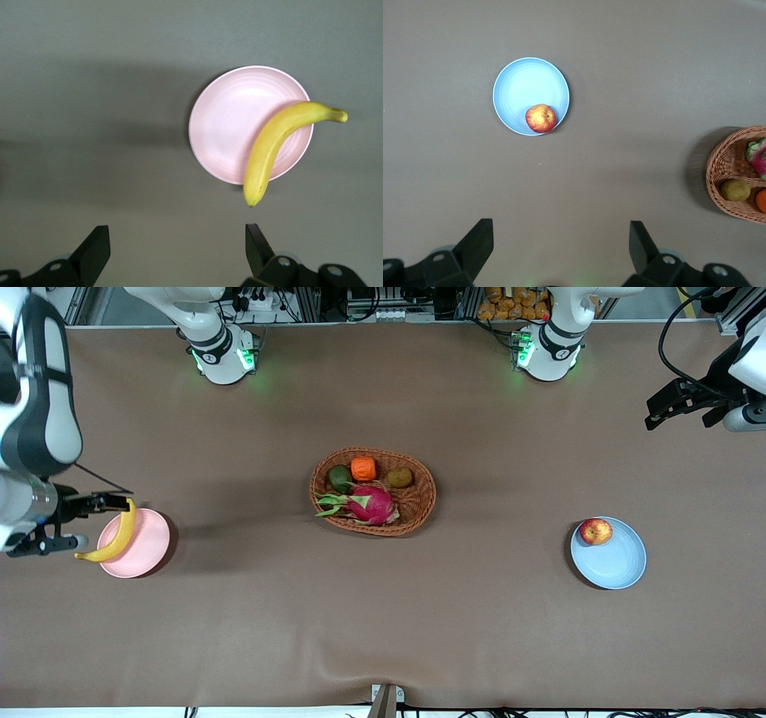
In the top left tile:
Query: How far left or right should I steer the arm to line up with the banana at (275, 146)?
Result: 13.6 centimetres to the right
Query: Determine if the end effector, advanced 8.8 centimetres along its pointing direction, would still be short of the banana at (275, 146).
Result: yes
Query: How far should the fingers shift up or down, in the wrist frame, to be in line with the banana at (275, 146)?
Result: 3.5 centimetres up
